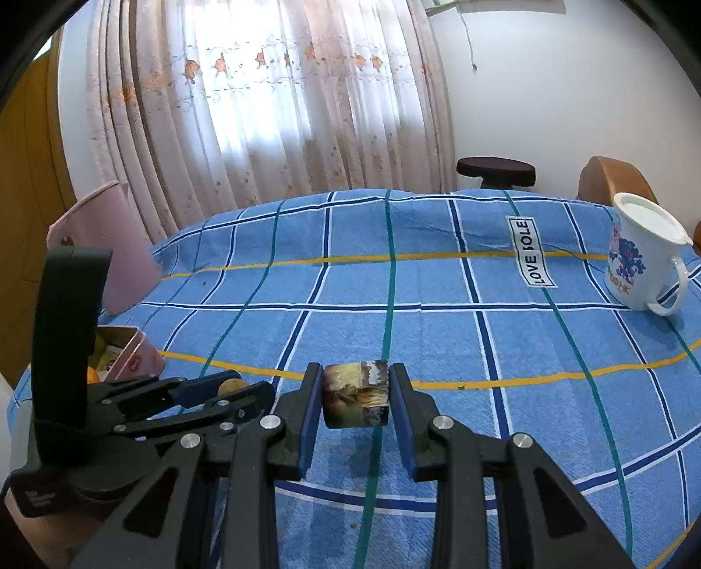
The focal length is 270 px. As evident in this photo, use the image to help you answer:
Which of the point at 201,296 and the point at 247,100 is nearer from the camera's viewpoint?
the point at 201,296

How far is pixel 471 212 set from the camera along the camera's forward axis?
0.269 metres

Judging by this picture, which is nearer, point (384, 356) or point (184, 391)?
point (184, 391)

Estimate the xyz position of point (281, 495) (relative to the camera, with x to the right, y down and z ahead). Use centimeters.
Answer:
(-4.1, 11.0, 11.9)

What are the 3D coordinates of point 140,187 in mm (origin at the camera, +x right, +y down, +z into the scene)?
(-766, -411, 674)

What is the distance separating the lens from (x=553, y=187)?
162.5 cm

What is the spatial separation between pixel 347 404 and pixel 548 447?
0.396 ft

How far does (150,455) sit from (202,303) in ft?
0.903

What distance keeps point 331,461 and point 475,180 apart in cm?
236.9

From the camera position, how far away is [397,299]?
241mm

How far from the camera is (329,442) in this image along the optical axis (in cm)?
14.4

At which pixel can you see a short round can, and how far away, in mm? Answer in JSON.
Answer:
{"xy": [356, 398], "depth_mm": 110}

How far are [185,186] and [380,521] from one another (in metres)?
1.137

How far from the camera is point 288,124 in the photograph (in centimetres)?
105.2

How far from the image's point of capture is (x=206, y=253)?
0.381 metres

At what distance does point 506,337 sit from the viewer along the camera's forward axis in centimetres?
18.2

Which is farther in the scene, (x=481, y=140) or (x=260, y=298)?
(x=481, y=140)

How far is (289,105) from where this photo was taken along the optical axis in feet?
3.320
